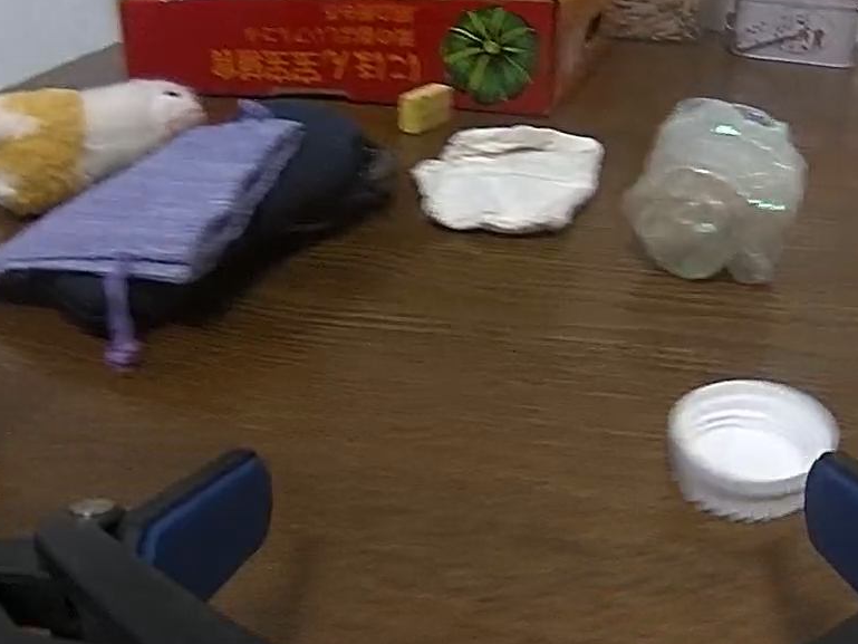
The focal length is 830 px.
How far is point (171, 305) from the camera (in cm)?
26.9
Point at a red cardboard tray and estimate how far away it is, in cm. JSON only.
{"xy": [362, 49], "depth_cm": 49.3}
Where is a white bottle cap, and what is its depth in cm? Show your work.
Position in the image: (752, 444)
Opposite edges: (666, 450), (834, 450)
Apparent size = 834 - 666 = 168 px
Actual size ≈ 4.2 cm
Distance = focal length × actual size / apparent size = 830 × 4.2 / 168 = 20.8 cm
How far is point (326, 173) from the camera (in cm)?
31.3
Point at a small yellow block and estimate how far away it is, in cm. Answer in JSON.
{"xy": [425, 107], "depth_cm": 45.5}
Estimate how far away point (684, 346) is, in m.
0.27
